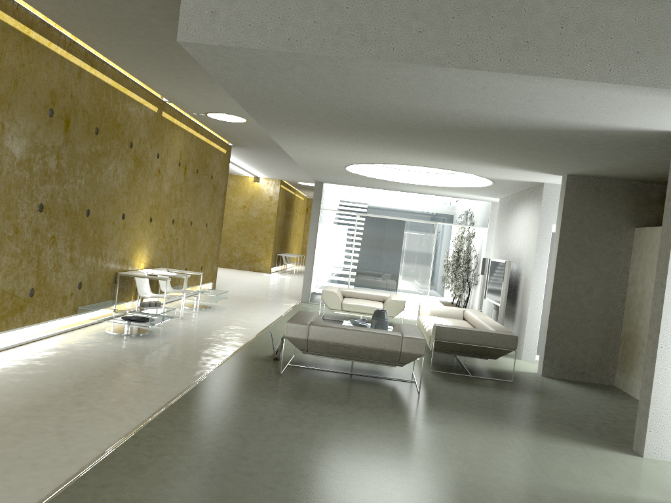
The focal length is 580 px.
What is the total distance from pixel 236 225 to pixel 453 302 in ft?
27.5

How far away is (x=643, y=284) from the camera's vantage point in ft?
23.6

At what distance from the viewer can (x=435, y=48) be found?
12.5ft

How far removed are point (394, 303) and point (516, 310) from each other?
80.2 inches

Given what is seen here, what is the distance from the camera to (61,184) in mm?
6433

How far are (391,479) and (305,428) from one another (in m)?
0.99

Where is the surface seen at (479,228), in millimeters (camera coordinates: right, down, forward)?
(3412, -536, 13785)

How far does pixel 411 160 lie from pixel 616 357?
12.4 feet

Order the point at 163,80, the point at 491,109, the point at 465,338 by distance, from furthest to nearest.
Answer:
1. the point at 163,80
2. the point at 465,338
3. the point at 491,109

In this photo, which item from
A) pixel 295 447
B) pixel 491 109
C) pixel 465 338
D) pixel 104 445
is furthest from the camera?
pixel 465 338

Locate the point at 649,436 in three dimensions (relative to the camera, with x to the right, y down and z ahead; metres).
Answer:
(2.58, 1.53, 4.79)

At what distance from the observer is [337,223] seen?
12.9 meters

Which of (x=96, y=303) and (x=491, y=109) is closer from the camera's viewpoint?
(x=491, y=109)

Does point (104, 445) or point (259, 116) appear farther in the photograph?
point (259, 116)

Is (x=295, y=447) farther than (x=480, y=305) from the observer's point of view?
No

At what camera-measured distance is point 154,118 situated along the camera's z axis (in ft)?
28.7

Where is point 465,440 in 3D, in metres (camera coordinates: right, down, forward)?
(1.05, 1.53, 4.70)

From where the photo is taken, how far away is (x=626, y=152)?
5858mm

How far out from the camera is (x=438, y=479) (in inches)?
151

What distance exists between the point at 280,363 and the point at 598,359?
13.9ft

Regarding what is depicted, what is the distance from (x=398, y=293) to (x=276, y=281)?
569 cm

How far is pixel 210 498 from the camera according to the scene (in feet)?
10.5

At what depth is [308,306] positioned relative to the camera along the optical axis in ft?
40.5
